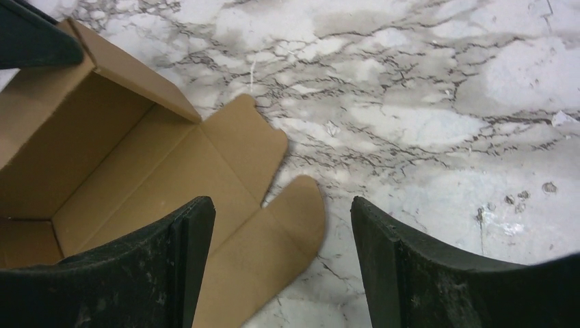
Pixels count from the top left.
Compare the spot at pixel <227, 292> with the spot at pixel <142, 292>: which one is closer to the camera? Return JSON.
Answer: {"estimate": "spot at pixel <142, 292>"}
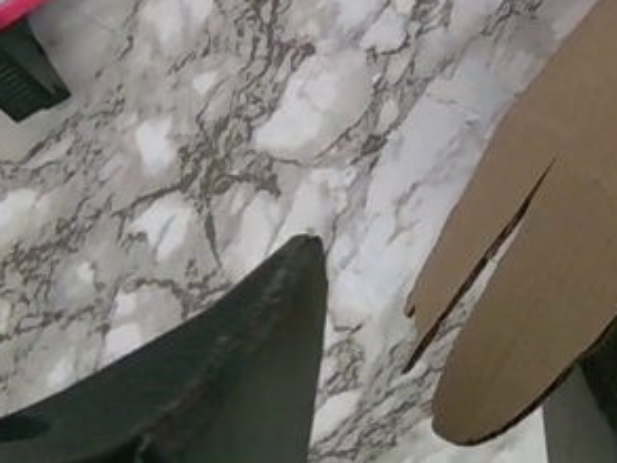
Compare the spot at pixel <53, 173> with the spot at pixel <255, 289>: which one is closer to the camera? Return JSON.
Answer: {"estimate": "spot at pixel <255, 289>"}
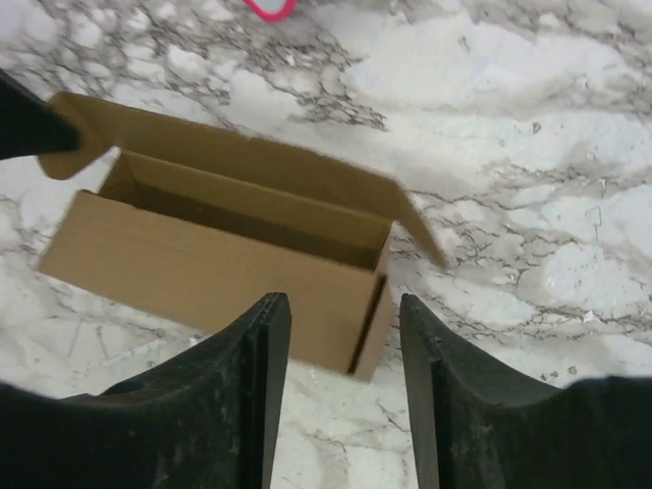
Compare the spot at pixel <512, 373> with the spot at pixel <619, 299>: which one is closer to the camera? Return JSON.
Answer: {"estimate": "spot at pixel <512, 373>"}
